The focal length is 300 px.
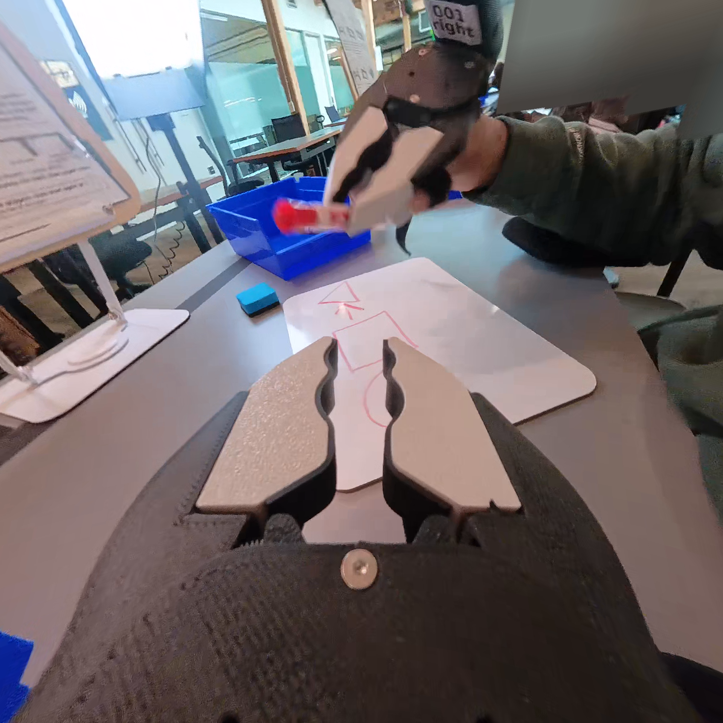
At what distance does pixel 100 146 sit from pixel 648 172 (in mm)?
634

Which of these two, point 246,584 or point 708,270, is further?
point 708,270

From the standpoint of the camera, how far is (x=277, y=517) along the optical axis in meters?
0.06

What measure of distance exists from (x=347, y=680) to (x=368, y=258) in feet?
1.72

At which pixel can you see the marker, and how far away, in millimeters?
(309, 217), 199 millimeters

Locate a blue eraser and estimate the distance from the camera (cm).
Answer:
(258, 298), 42.8 cm

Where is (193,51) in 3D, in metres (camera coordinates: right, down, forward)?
(-0.340, -0.626, 0.613)

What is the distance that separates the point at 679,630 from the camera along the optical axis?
133 millimetres

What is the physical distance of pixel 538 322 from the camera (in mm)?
307

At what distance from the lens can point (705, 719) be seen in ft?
0.35

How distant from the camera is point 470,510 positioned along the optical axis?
2.48 inches

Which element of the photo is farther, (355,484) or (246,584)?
(355,484)

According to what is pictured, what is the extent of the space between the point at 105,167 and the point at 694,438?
2.156ft

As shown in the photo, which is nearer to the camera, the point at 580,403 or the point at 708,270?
the point at 580,403

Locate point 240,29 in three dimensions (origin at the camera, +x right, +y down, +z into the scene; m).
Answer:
(-1.905, -5.206, 4.757)

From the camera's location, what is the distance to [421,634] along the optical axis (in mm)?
43

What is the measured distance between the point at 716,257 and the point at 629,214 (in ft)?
0.35

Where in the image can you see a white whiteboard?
(469,344)

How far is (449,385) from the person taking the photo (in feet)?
0.32

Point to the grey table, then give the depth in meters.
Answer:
(156, 430), 0.292 meters

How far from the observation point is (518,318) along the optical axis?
31.7cm

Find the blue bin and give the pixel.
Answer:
(273,242)
